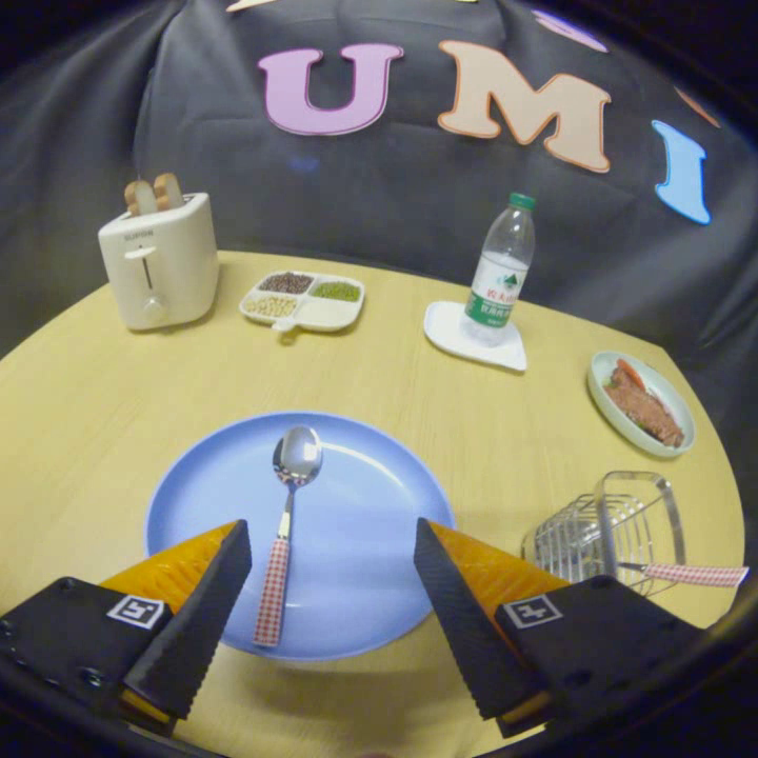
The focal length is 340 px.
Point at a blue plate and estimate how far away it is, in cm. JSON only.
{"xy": [358, 603], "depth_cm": 18.3}
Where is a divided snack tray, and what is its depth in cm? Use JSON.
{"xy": [282, 308], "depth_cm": 43.1}
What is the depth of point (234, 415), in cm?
30.8
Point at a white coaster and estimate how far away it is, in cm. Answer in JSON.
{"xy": [446, 317], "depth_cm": 46.8}
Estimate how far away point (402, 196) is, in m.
0.557
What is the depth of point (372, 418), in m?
0.318
